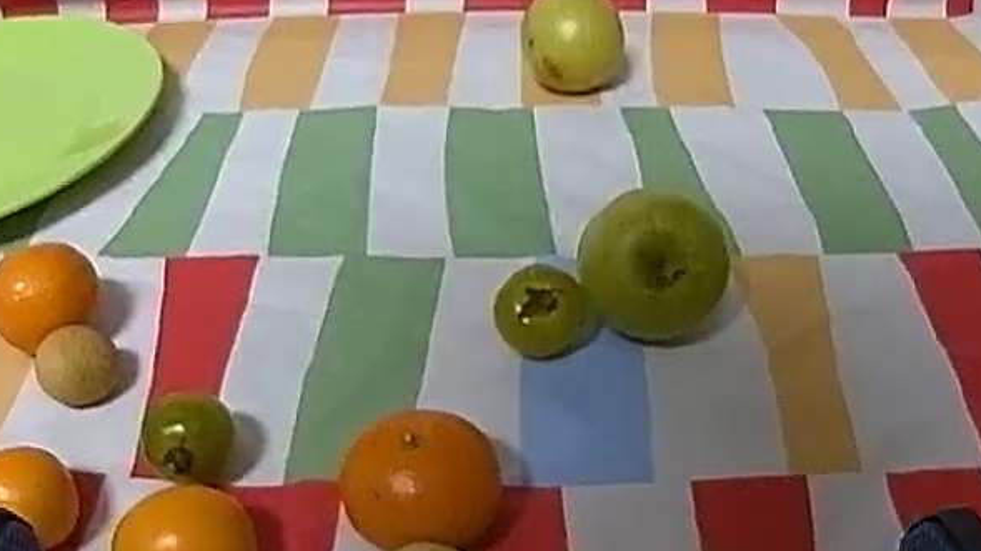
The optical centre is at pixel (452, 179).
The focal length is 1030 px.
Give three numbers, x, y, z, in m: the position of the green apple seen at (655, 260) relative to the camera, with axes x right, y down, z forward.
(0.058, 0.016, 0.321)

